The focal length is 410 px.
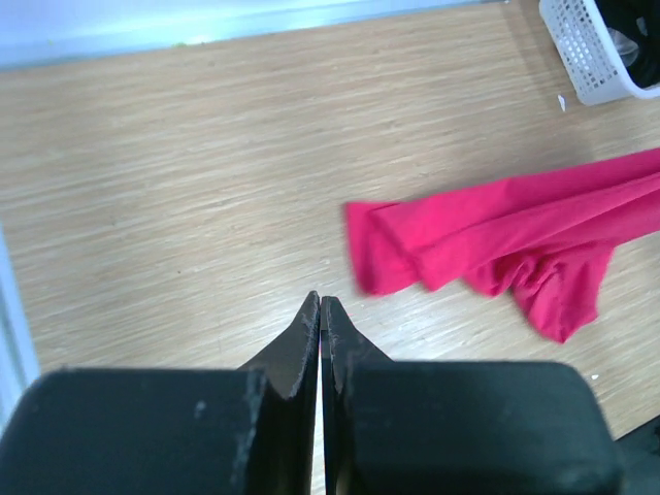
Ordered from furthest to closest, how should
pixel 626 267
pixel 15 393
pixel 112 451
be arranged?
pixel 626 267 → pixel 15 393 → pixel 112 451

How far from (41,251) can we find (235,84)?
0.300m

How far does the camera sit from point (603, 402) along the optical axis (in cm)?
59.3

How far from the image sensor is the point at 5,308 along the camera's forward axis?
42.1 centimetres

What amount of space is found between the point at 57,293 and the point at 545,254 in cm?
62.6

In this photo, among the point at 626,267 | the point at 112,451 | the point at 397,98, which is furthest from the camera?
the point at 626,267

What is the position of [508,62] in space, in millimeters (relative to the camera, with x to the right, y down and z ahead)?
(283, -298, 638)

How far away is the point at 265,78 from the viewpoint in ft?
1.737

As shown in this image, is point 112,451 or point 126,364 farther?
point 126,364

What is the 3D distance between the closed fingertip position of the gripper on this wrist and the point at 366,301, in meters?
0.379

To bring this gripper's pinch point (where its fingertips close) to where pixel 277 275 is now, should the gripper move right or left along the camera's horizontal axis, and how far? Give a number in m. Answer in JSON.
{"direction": "left", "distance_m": 0.062}

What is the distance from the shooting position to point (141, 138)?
1.575ft

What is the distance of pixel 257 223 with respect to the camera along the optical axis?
0.501 metres

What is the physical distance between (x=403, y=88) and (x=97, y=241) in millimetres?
449

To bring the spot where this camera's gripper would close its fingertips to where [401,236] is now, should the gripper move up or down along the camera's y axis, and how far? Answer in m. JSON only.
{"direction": "up", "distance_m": 0.036}

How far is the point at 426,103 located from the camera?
587 millimetres

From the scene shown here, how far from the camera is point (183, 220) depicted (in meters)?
0.479

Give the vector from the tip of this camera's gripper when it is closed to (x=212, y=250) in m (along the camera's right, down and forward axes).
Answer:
(-0.137, -0.018, 0.333)

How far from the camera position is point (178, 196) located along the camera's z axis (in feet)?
1.579

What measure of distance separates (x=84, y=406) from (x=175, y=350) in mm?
463

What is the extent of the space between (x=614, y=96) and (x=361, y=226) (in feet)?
1.434

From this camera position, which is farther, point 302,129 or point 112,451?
point 302,129

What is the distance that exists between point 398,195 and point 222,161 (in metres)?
0.236

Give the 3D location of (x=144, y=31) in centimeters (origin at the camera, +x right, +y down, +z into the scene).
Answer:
(-23.2, -27.2, 49.9)

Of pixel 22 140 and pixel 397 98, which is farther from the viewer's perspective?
pixel 397 98

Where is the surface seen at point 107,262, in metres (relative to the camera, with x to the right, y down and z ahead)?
(-0.251, 0.014, 0.451)

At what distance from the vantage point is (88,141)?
0.464m
